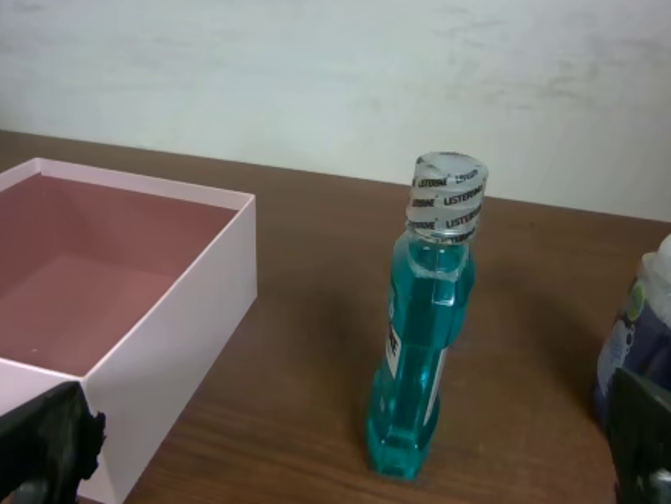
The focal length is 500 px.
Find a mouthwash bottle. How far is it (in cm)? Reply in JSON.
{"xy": [432, 267], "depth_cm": 21.3}
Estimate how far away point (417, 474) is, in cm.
27.7
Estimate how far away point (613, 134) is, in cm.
55.0
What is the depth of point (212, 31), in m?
0.590
